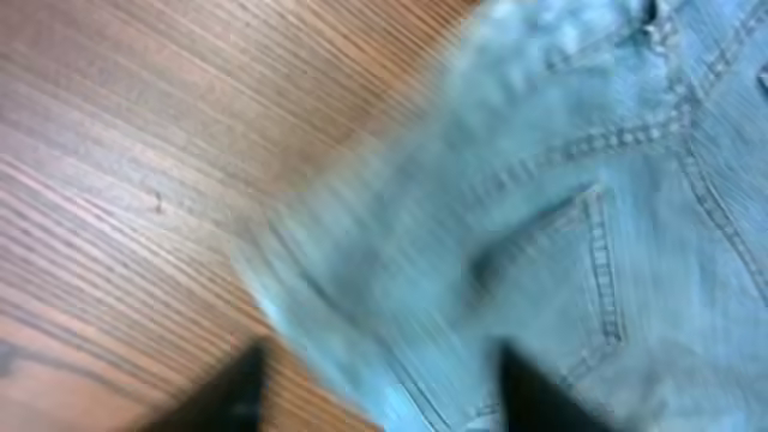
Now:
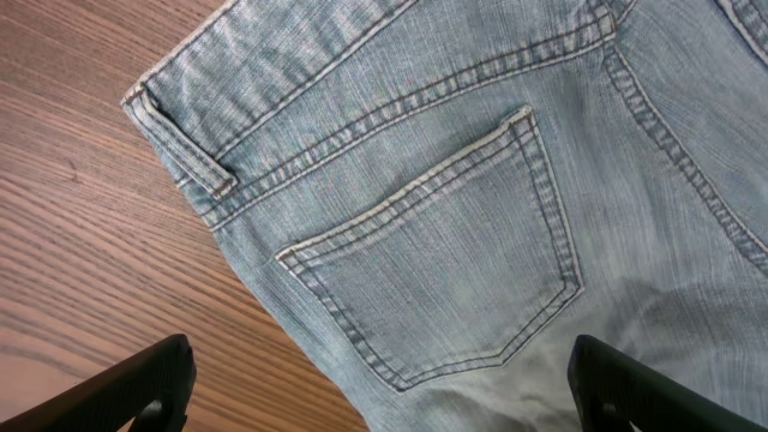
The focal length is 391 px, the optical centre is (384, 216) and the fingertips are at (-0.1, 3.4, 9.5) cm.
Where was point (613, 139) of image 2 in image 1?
[676, 217]
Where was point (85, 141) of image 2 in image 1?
[175, 175]
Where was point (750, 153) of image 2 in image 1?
out of view
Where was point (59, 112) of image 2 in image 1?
[156, 147]
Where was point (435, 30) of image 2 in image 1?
[535, 113]
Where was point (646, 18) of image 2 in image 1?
[716, 115]
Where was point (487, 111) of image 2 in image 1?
[568, 186]
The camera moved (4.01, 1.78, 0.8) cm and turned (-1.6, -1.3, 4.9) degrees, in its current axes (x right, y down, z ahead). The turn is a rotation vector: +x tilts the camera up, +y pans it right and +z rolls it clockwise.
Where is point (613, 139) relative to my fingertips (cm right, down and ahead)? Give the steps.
Match in image 1: (676, 217)
Lens distortion: small
Without the rotation = (676, 217) rotated by (1.6, 1.3, -4.9) degrees = (689, 180)
Shift in x = 689 - 613 = 76 px
Pixels from centre = 689 - 384 = 305 px
Depth = (focal length * move right - pixels from centre * move ahead) / shift = (391 * 4.01 - 305 * 0.8) / 76 = (1567.91 - 244) / 76 = 1323.91 / 76 = 17.4 cm
Right of the camera: about 10.3 cm
Down from the camera: about -3.5 cm
Offset = (right, down, depth) - fingertips = (10.3, -3.5, 17.4) - (-0.1, 3.4, 9.5) = (10.4, -6.9, 7.9) cm
Between the fingers? no
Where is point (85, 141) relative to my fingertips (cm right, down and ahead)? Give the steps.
Match in image 1: (175, 175)
Lens distortion: small
Without the rotation = (175, 175) rotated by (1.6, 1.3, -4.9) degrees = (183, 182)
Shift in x = 183 - 85 = 98 px
Pixels from centre = 183 - 384 = -201 px
Depth = (focal length * move right - pixels from centre * move ahead) / shift = (391 * 4.01 - (-201) * 0.8) / 98 = (1567.91 - (-160.8)) / 98 = 1728.71 / 98 = 17.6 cm
Right of the camera: about -13.6 cm
Down from the camera: about -3.5 cm
Offset = (right, down, depth) - fingertips = (-13.6, -3.5, 17.6) - (-0.1, 3.4, 9.5) = (-13.5, -6.9, 8.1) cm
Between the fingers? no
